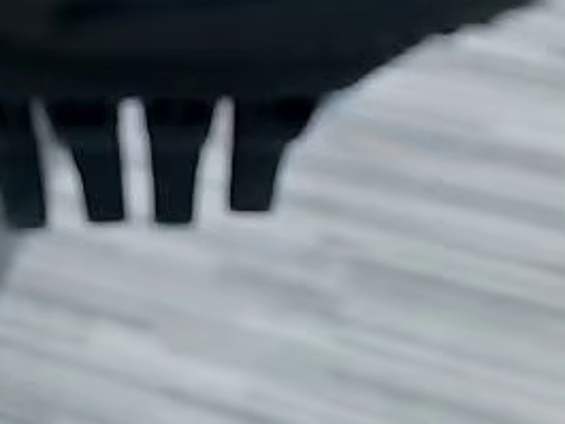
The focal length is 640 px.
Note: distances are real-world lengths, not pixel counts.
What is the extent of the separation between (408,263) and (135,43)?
0.651m

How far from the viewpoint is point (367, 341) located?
65.1 centimetres

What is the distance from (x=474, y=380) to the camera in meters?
0.642

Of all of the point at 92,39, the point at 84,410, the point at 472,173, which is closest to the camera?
the point at 92,39

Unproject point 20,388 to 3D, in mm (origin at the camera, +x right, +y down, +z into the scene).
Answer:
(-258, 175, 593)

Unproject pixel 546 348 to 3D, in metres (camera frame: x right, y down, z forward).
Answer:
(0.245, 0.131, 0.664)

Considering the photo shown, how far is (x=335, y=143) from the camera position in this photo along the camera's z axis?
0.767 m

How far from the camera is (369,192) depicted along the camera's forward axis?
737 mm

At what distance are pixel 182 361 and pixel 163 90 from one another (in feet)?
1.892

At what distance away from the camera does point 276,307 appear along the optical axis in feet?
2.168

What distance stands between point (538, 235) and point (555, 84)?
0.208m

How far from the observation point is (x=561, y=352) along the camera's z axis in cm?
66.3

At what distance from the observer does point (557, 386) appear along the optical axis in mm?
646

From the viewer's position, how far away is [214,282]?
669 millimetres

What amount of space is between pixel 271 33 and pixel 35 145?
59 millimetres

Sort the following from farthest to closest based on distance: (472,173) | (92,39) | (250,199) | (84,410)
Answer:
(472,173)
(84,410)
(250,199)
(92,39)

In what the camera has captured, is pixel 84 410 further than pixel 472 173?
No

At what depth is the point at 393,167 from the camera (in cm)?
75.7

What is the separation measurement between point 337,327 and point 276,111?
567 millimetres

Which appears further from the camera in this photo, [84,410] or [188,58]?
[84,410]

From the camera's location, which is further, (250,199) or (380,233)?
(380,233)

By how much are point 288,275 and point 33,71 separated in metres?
0.616

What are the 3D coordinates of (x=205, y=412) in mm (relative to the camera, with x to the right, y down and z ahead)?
(-74, 191, 602)
